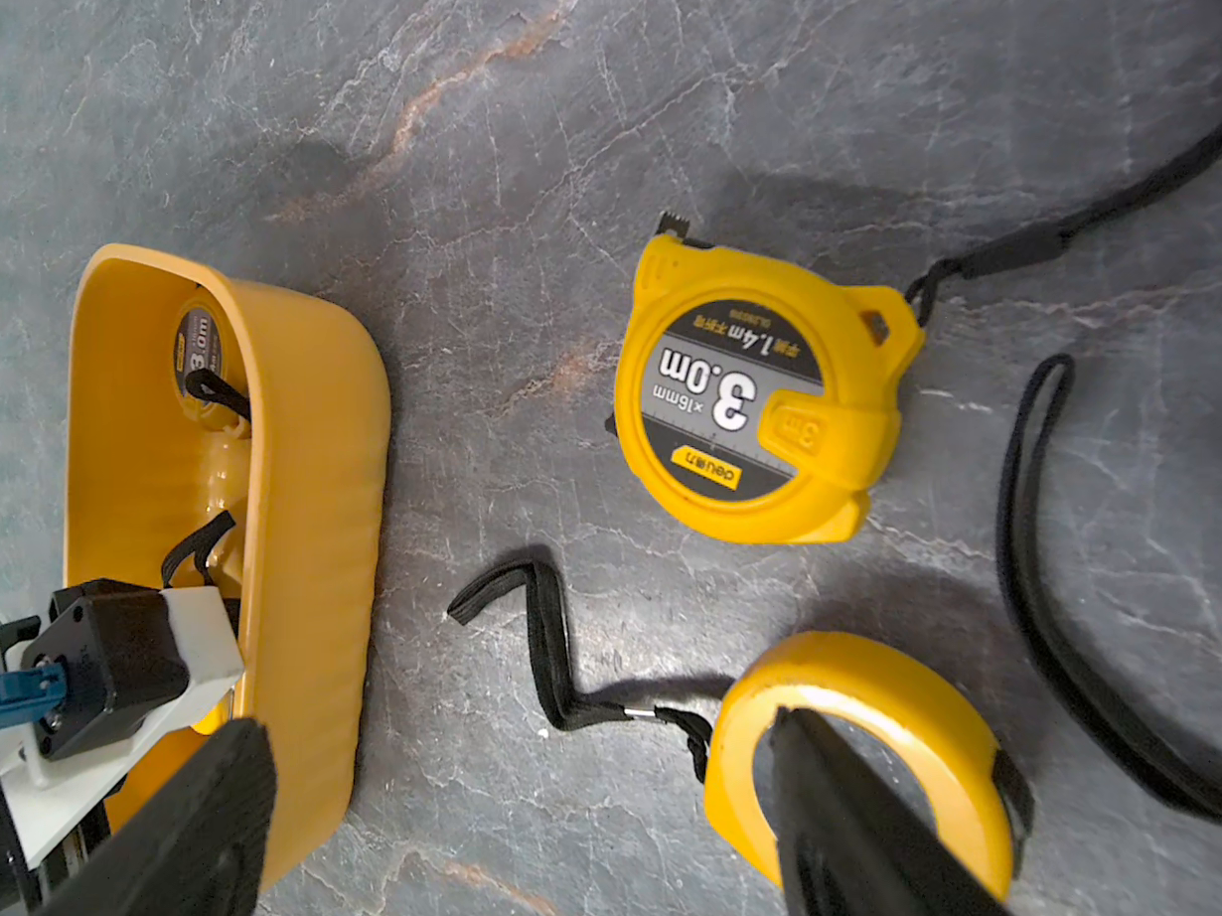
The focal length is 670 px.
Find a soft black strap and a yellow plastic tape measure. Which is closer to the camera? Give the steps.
Soft black strap: at (525, 568), depth ≈ 21.8 cm
Yellow plastic tape measure: at (763, 357), depth ≈ 14.1 cm
Compare the depths: 14.1 < 21.8
Closer to the camera: yellow plastic tape measure
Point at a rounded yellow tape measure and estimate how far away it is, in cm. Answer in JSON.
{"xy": [842, 676], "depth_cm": 13.9}
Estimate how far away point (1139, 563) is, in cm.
12.8
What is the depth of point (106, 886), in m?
0.067
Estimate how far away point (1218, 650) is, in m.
0.122
